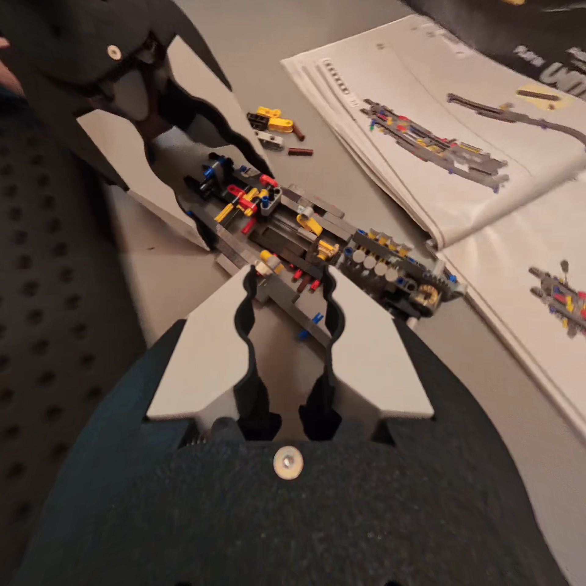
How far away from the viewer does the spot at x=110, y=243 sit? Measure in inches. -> About 7.7 inches.
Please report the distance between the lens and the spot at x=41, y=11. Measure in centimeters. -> About 11.8 centimeters.
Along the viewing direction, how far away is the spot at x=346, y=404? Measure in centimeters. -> About 7.0 centimeters.
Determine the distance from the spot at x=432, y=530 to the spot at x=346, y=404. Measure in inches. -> About 1.2 inches.
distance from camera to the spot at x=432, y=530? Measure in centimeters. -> About 4.1 centimeters.
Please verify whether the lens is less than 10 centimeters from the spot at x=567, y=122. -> Nope.
